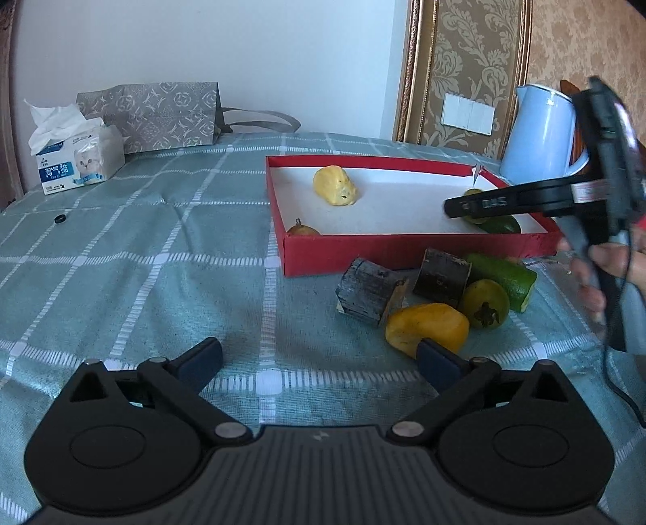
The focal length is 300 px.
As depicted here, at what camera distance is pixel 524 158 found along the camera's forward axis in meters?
0.492

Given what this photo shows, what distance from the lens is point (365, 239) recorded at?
20.2cm

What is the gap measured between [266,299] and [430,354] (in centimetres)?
11.2

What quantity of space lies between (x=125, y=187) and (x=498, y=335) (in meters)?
0.440

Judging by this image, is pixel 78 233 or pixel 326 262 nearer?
pixel 326 262

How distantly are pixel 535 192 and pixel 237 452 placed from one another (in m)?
0.214

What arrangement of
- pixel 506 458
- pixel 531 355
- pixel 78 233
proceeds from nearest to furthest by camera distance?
pixel 506 458, pixel 531 355, pixel 78 233

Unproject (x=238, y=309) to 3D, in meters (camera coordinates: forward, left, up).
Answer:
(0.183, 0.051, -0.026)

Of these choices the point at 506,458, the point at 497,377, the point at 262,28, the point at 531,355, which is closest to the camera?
the point at 506,458

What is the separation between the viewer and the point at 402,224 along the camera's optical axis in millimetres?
289

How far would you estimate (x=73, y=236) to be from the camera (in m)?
0.233

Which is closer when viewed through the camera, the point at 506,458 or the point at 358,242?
the point at 506,458

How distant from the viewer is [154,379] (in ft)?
0.253

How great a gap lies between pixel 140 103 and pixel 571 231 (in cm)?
61.7

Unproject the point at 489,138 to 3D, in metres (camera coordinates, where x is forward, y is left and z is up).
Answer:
(0.733, -0.502, 0.387)

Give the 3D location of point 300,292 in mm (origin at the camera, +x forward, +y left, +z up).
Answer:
(202, 13, -16)

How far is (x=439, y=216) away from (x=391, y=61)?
1.994ft

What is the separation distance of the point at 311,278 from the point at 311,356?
0.070 meters

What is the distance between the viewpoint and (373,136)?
801 millimetres

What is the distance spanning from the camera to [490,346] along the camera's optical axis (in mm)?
171

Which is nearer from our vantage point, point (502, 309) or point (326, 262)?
point (502, 309)

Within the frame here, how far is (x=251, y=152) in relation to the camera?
46.3cm

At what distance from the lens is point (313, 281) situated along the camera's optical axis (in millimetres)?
213
